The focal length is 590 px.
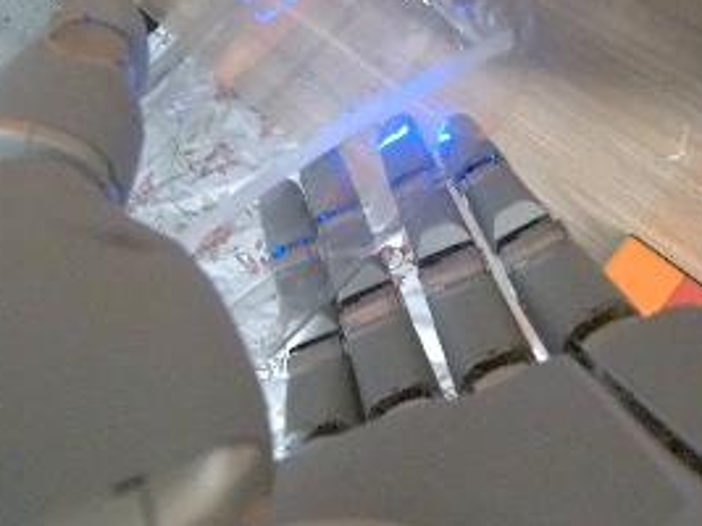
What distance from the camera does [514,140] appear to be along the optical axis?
0.245 m

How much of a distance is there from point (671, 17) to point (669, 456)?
0.356 ft

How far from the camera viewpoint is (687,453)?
0.061m

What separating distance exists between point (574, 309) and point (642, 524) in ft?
0.143

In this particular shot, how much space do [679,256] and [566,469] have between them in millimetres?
183

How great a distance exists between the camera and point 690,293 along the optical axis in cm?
21.6

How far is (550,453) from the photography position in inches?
2.52

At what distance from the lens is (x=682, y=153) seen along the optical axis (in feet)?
0.545

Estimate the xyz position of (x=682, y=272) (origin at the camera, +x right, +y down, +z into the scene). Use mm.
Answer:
(128, 3, 218)

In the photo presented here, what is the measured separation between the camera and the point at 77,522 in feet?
0.155

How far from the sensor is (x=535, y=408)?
6.9 cm

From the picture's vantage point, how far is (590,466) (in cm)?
6.1

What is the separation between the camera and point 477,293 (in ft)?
0.365

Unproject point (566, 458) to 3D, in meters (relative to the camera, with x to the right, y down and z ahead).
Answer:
(0.024, 0.020, 0.063)

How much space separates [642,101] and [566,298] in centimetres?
9.3

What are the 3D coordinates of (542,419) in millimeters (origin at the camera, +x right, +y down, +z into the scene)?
(23, 17, 68)
